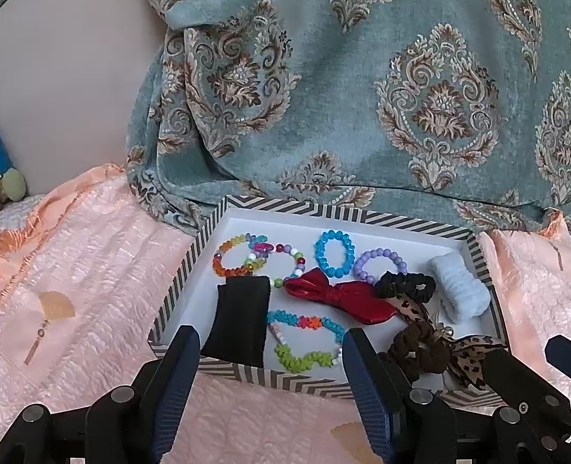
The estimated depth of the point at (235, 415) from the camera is 22 cm.
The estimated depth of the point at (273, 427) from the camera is 22 cm.
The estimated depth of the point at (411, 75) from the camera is 40 cm.
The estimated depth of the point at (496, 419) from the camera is 6 cm.
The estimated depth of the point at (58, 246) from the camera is 36 cm.
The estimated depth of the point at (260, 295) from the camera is 29 cm.
